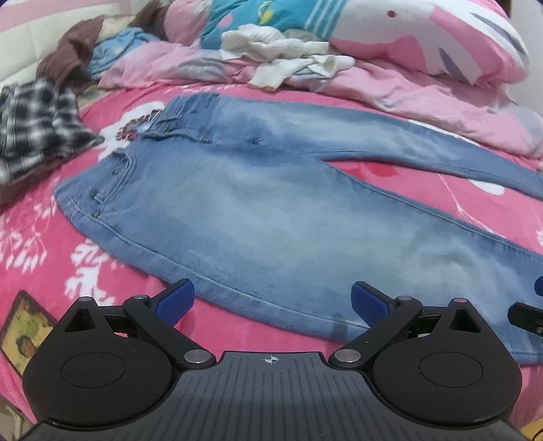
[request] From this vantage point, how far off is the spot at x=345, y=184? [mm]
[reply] 266 mm
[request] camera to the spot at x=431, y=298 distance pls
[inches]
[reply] 6.9 in
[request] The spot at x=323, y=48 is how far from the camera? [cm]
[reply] 52.1 cm
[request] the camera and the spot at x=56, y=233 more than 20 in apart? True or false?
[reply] False
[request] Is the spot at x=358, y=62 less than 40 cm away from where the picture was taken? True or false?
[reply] False
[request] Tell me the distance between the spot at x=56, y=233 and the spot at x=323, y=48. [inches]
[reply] 26.1 in
